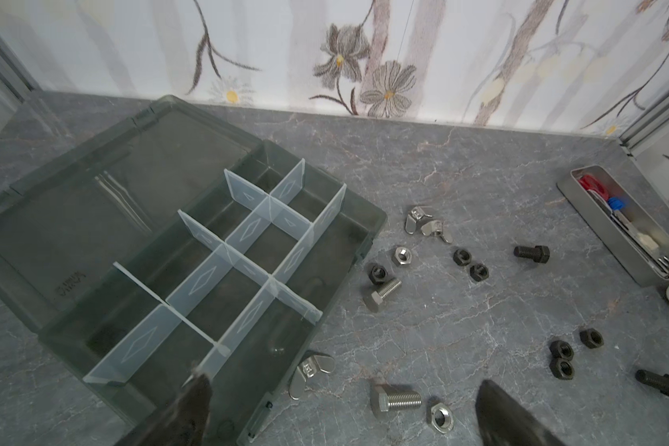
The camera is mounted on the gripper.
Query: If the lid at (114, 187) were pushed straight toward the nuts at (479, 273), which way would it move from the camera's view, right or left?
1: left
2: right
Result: 2
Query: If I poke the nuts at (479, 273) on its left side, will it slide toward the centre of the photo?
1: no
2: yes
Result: 1
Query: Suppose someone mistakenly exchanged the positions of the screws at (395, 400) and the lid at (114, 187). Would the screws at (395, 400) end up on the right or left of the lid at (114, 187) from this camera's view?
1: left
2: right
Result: 1
